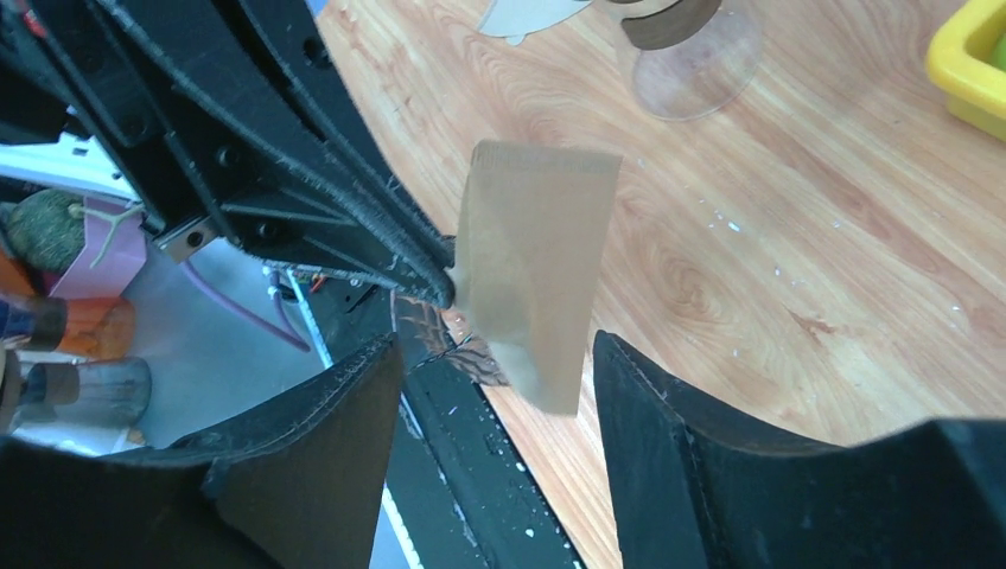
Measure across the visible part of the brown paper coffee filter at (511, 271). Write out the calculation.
True span ≈ 4.2 cm
Endpoints: (455, 261), (594, 286)
Span in pixels = √((594 − 455)² + (286 − 261)²) = 141 px
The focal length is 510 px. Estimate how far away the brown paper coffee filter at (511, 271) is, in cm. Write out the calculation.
Depth = focal length × true span / span in pixels = 510 × 4.2 / 141 = 15.2 cm
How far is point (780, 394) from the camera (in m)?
0.290
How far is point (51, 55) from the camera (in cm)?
12.6
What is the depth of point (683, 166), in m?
0.343
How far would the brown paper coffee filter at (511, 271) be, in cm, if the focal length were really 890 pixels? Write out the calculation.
Depth = focal length × true span / span in pixels = 890 × 4.2 / 141 = 26.5 cm
